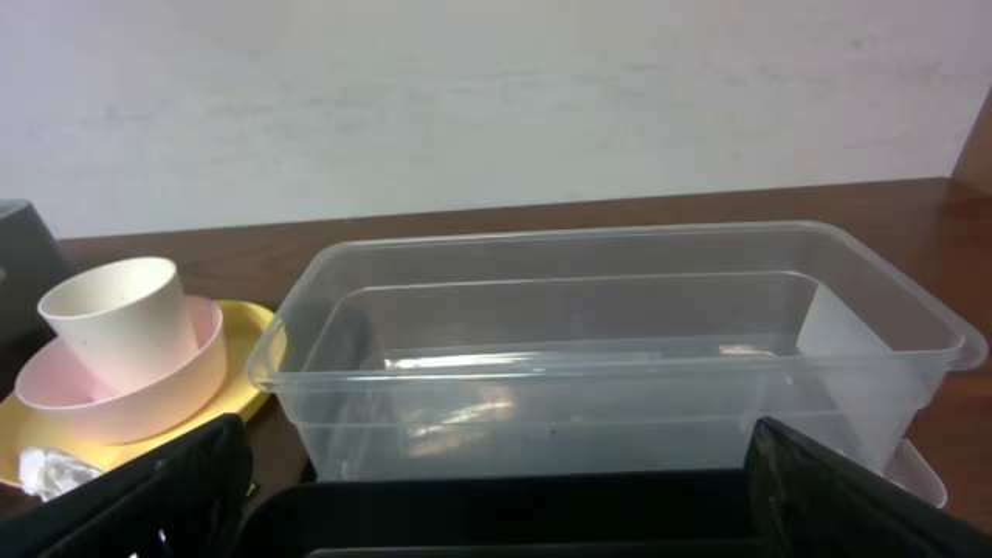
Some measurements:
(1) Must the jaws be moved left so they line up with the pale pink bowl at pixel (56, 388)? Return a boolean.
Solution: True
(2) Along the approach axis only, how far from the fingertips to the pale pink bowl?
Solution: 18.3 centimeters.
